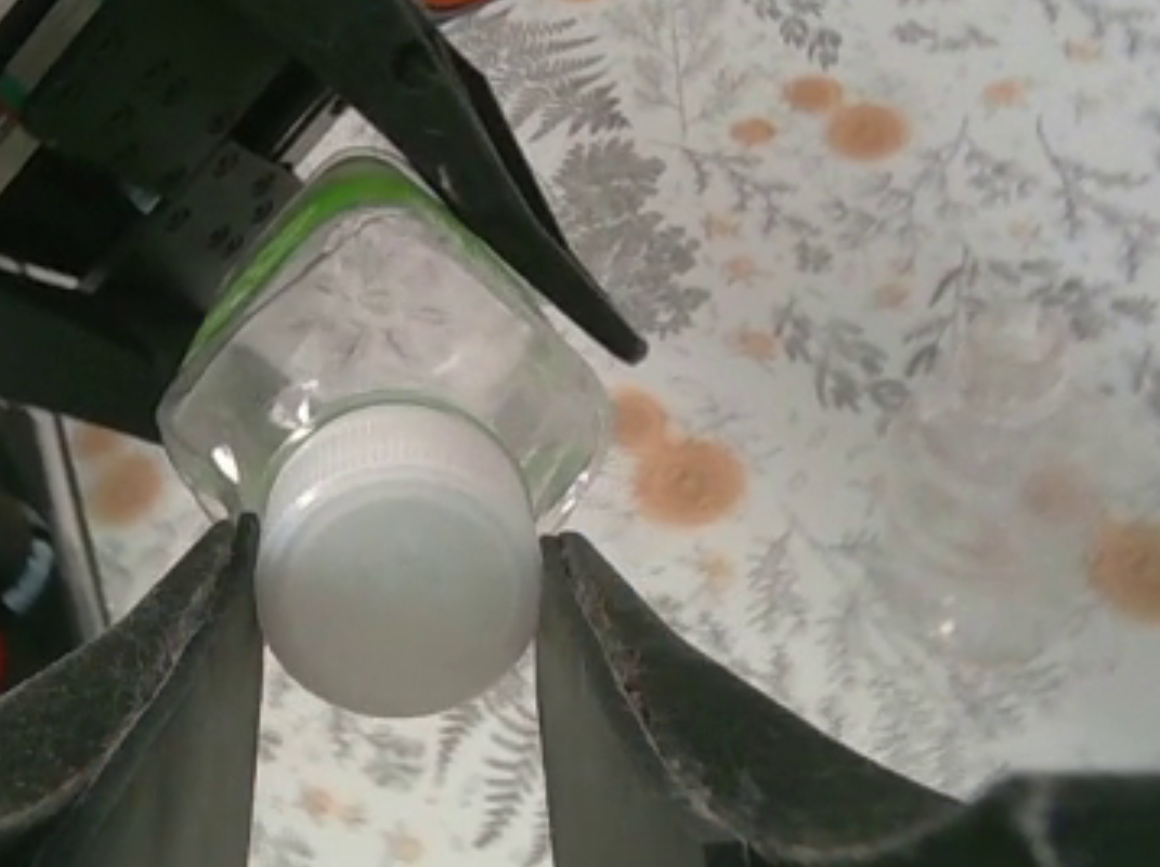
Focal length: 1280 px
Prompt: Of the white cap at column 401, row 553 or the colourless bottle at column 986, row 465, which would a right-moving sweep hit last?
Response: the colourless bottle

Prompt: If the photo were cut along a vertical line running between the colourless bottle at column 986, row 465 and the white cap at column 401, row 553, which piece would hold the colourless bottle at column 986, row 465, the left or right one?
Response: right

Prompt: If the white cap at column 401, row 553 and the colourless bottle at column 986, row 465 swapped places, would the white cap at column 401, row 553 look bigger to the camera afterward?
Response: no

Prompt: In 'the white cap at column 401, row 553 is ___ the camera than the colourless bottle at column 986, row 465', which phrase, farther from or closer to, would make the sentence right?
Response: closer to

